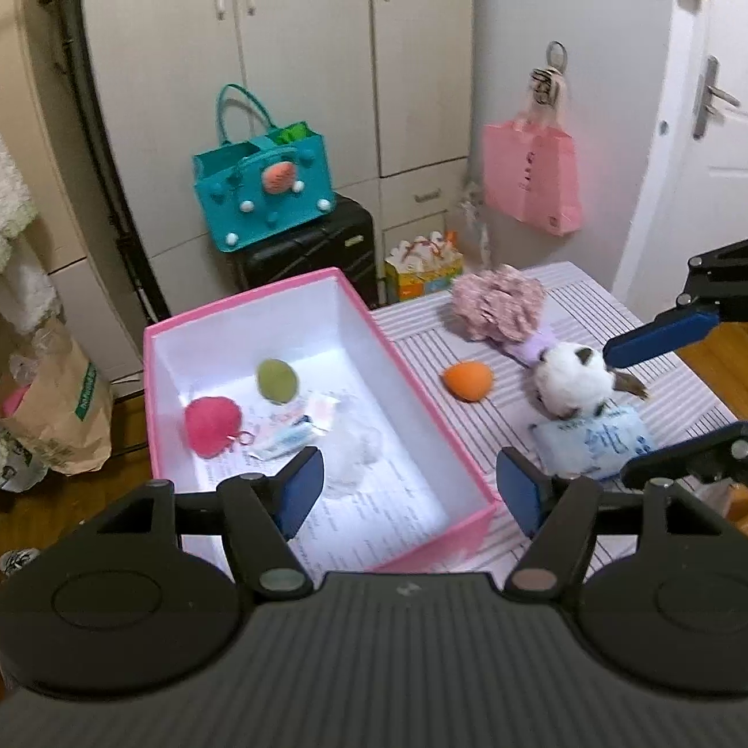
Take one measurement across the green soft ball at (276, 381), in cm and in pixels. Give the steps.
Physical span ≈ 4.3 cm
Endpoints: (256, 381), (297, 381)
Span in pixels = 297 − 256 = 41 px
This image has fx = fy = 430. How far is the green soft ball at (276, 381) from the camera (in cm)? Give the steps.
Depth = focal length × physical span / span in pixels = 430 × 4.3 / 41 = 45.1 cm
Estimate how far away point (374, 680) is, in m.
0.037
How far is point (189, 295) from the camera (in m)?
1.069
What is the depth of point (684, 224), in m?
0.971
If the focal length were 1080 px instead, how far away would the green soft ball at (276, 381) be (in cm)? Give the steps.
Depth = focal length × physical span / span in pixels = 1080 × 4.3 / 41 = 113.3 cm
